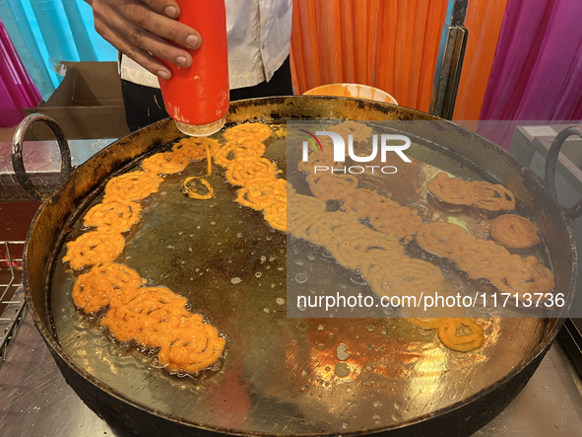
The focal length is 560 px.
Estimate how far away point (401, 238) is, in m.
0.82
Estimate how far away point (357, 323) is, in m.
0.72
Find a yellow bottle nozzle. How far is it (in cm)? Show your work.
Pixel: (201, 127)
Opposite edges: (179, 129), (224, 124)
Span in pixels = √((224 - 179)² + (129 - 124)²) = 45 px
Actual span ≈ 6.1 cm
Distance = focal length × actual span / span in pixels = 560 × 6.1 / 45 = 75.9 cm
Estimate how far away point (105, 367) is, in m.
0.68
